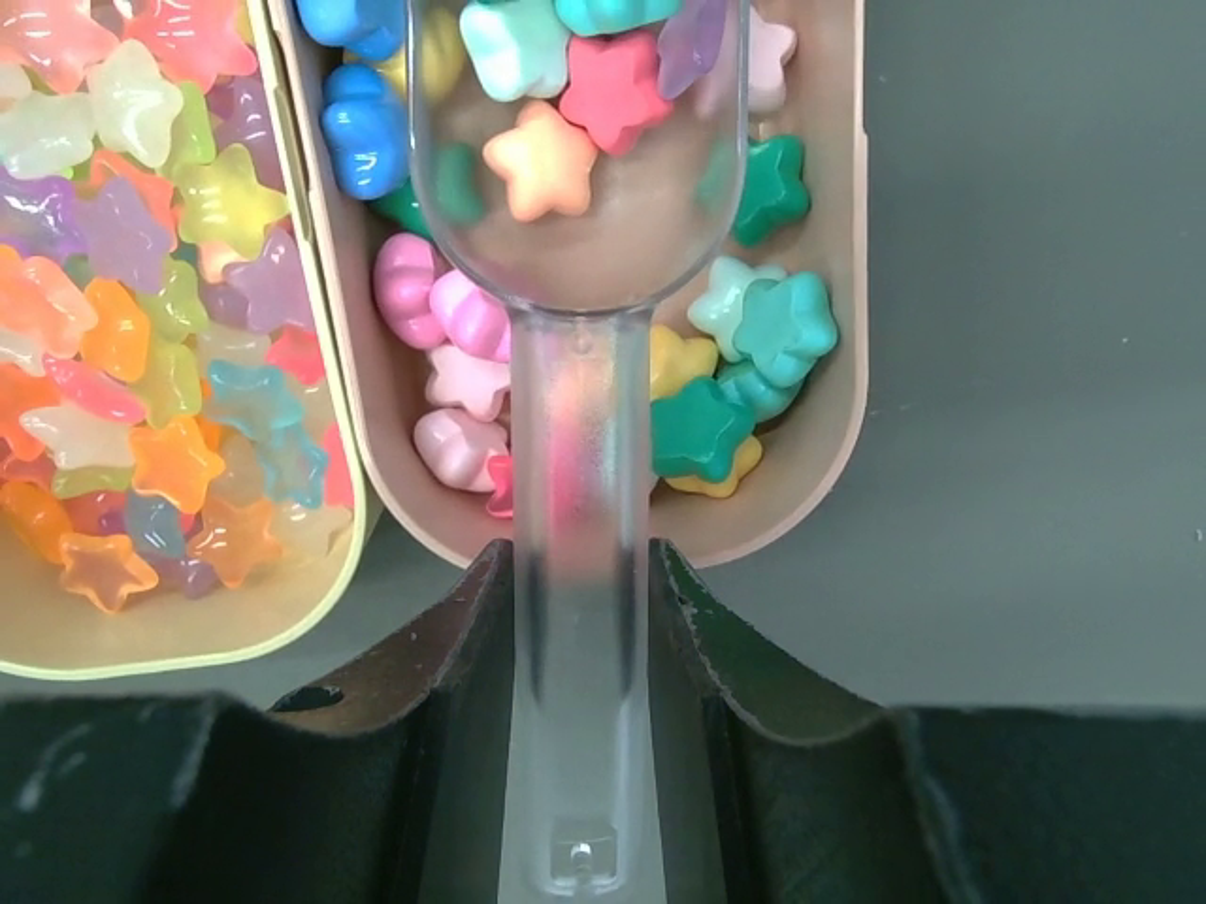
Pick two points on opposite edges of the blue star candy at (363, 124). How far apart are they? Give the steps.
Physical span ≈ 2.4 cm
Endpoints: (360, 64), (367, 199)
Span in pixels = √((367 − 360)² + (199 − 64)²) = 135 px
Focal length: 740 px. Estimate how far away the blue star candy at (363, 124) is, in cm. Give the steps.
Depth = focal length × physical span / span in pixels = 740 × 2.4 / 135 = 13.2 cm
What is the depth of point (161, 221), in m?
0.145
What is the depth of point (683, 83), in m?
0.123
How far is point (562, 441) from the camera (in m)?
0.127
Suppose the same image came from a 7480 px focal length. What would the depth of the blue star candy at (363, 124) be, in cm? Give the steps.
Depth = focal length × physical span / span in pixels = 7480 × 2.4 / 135 = 133.0 cm
